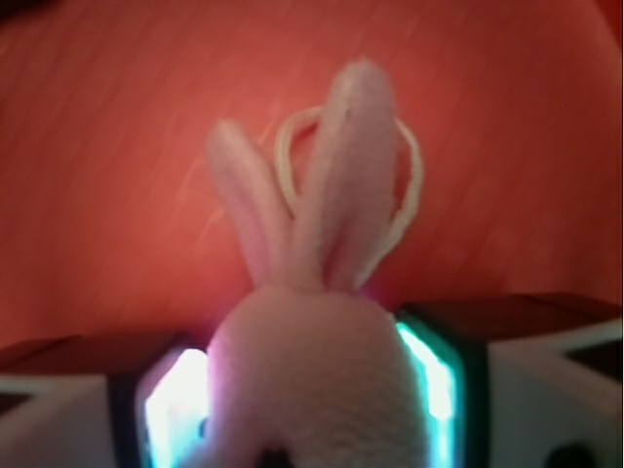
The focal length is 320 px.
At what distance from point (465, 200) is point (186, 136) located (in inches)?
2.49

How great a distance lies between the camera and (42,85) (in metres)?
0.071

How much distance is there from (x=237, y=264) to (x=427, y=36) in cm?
6.6

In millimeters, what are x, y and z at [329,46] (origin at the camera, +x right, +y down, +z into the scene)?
(7, -43, 69)

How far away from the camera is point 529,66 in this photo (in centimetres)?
6.8

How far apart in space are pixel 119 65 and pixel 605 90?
0.116m

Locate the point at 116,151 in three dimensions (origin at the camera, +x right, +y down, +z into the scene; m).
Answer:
(-0.041, -0.020, 0.071)

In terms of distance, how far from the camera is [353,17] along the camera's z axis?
2.72 inches

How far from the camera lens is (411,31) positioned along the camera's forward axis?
69 mm

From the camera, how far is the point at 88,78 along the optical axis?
0.232 ft

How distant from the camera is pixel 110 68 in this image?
0.071 meters

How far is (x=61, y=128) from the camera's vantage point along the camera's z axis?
0.233 feet

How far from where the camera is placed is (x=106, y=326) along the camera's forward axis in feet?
0.236

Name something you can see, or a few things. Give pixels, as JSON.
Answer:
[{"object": "bunny", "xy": [312, 362]}]

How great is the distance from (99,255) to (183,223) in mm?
21
